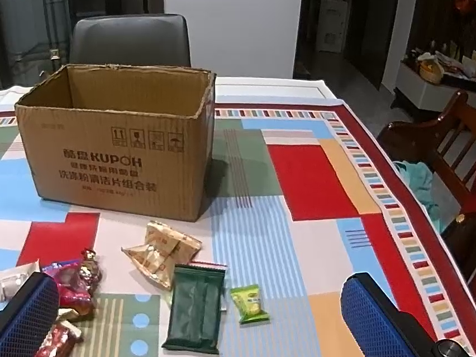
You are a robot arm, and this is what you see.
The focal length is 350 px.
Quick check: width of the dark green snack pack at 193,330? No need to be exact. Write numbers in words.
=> forty-nine millimetres
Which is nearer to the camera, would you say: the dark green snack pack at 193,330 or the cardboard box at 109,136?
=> the dark green snack pack
